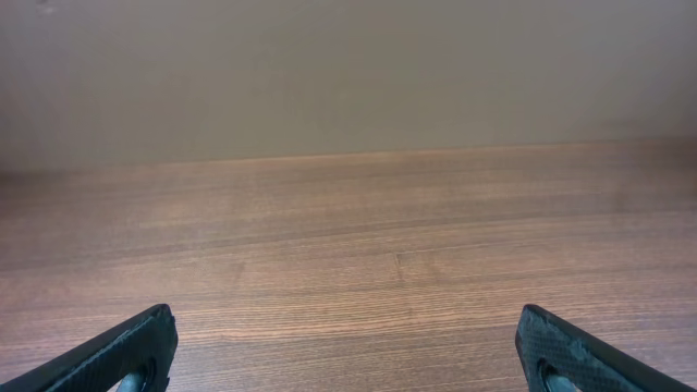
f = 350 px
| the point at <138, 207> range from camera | 479 millimetres |
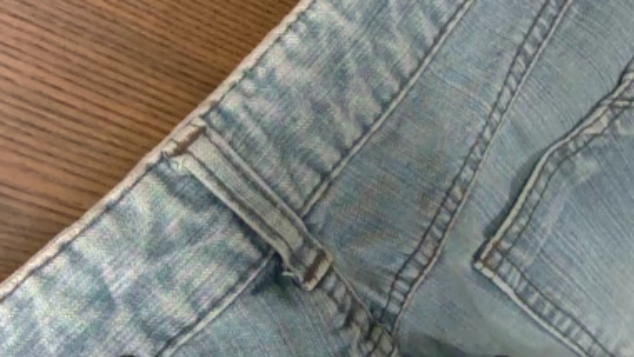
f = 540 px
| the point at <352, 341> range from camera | 187 millimetres |
